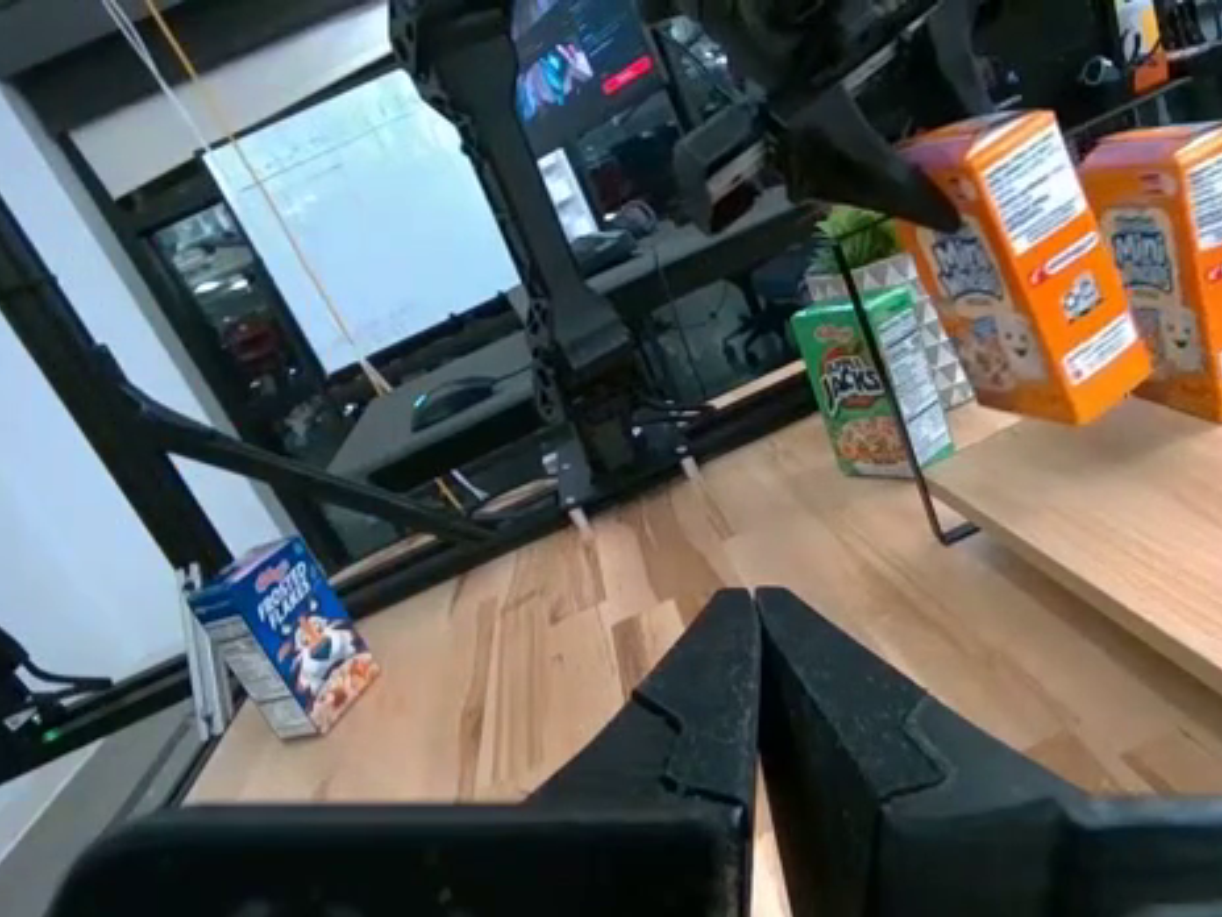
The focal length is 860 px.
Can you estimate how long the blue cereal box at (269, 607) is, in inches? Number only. 5.0
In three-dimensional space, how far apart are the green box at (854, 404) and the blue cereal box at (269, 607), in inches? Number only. 16.4
